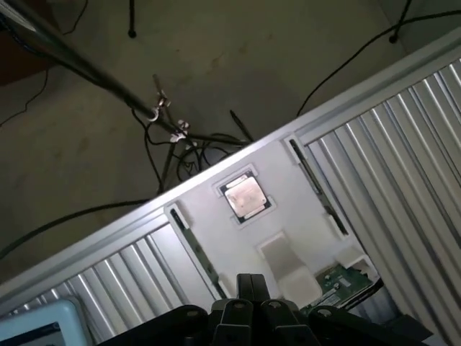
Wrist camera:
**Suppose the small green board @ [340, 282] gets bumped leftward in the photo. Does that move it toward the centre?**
yes

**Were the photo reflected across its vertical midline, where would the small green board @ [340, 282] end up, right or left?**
left

